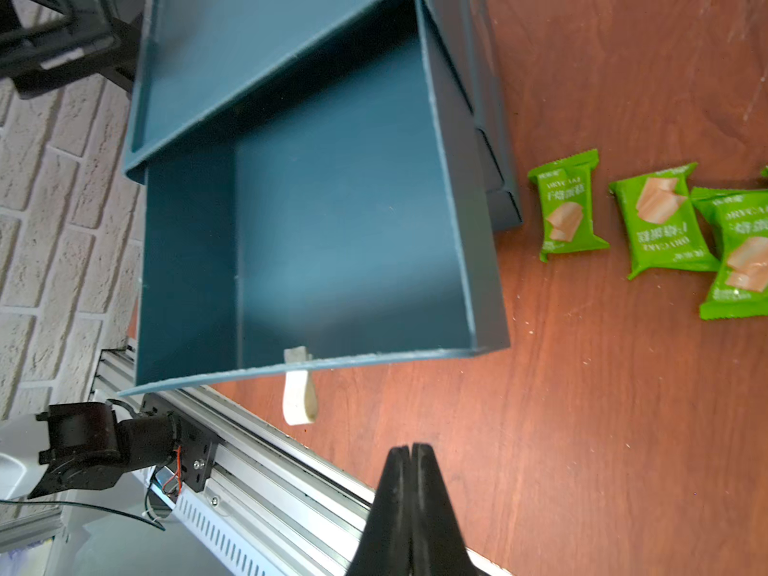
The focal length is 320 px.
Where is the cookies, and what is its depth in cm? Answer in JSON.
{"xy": [666, 219], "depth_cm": 22.6}
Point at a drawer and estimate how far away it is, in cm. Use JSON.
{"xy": [191, 260], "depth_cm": 19.8}
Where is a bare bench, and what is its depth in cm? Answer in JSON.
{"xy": [616, 423], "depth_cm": 23.6}
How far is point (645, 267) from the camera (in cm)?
23.1
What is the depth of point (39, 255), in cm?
53.2
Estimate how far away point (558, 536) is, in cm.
24.2
